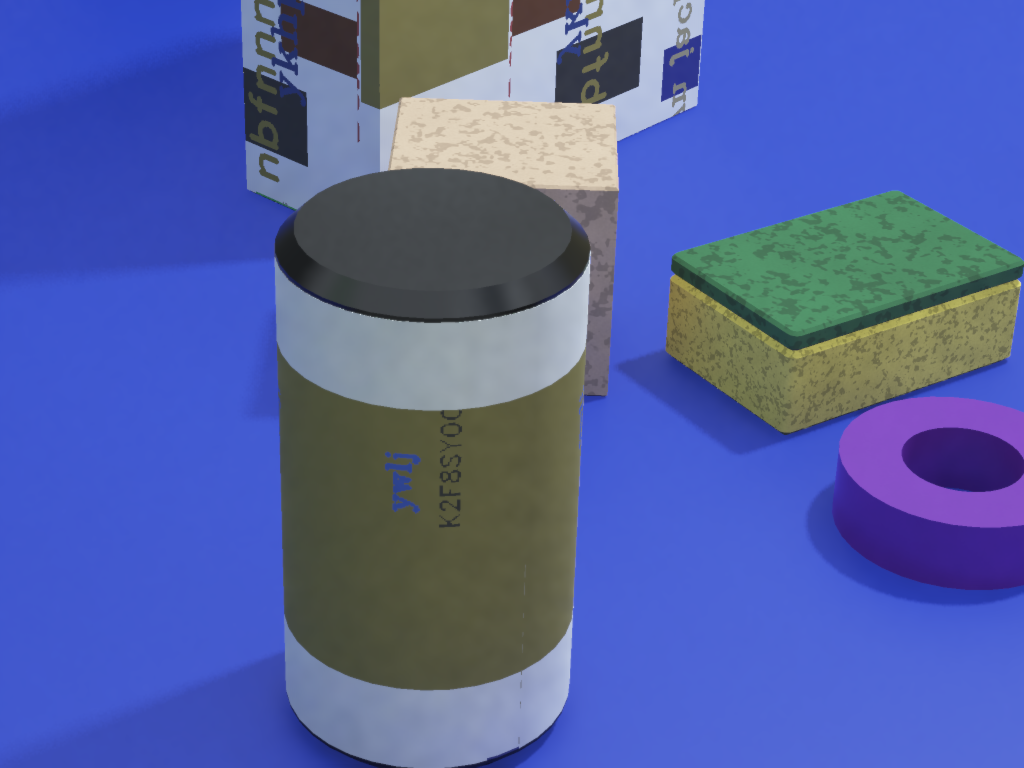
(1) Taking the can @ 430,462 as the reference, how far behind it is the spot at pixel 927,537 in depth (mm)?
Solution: About 109 mm
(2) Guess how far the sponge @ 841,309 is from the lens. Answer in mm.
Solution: About 646 mm
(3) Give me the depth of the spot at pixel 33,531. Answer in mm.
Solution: About 600 mm
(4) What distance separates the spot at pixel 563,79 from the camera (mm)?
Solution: About 785 mm
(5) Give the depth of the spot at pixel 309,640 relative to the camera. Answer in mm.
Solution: About 512 mm
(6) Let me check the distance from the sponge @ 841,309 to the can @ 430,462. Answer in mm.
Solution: About 206 mm
